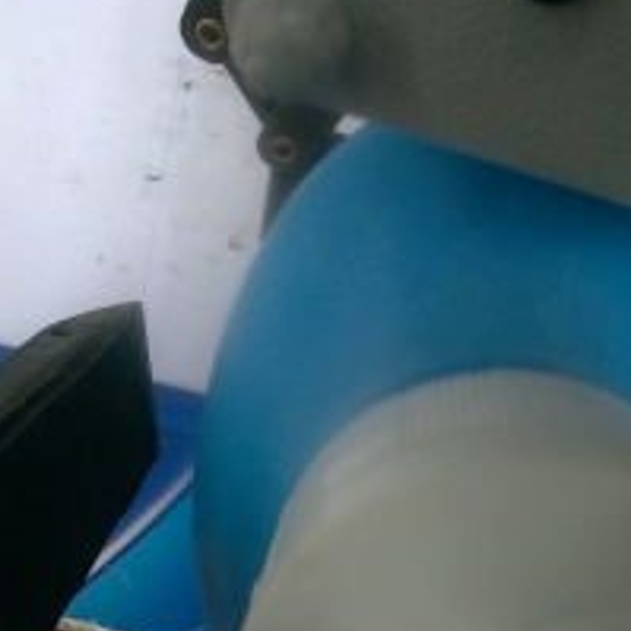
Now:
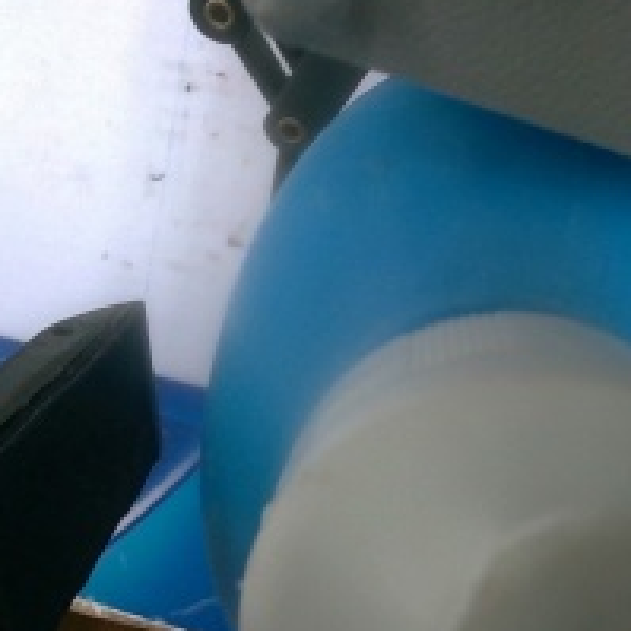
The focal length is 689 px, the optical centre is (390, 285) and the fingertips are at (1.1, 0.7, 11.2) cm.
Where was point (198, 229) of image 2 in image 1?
[197, 232]
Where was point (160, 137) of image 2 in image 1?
[158, 137]
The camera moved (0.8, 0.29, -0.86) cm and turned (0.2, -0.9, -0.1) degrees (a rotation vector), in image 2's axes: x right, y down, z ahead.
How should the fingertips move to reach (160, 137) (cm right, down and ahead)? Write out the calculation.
Same point in image 1: (158, 137)
Lens distortion: small, but the shift is too small to rely on once the turn is undone
Depth ≈ 33.4 cm
Right of the camera = (x − centre x) × depth ÷ focal length = (160 − 390) × 33.4 ÷ 689 = -11.1 cm
Down from the camera = (y − centre y) × depth ÷ focal length = (137 − 285) × 33.4 ÷ 689 = -7.2 cm
Offset = (right, down, depth) − fingertips = (-11.1, -7.2, 33.4) − (1.1, 0.7, 11.2) = (-12.2, -7.9, 22.2) cm
Is that point where the fingertips would close? no
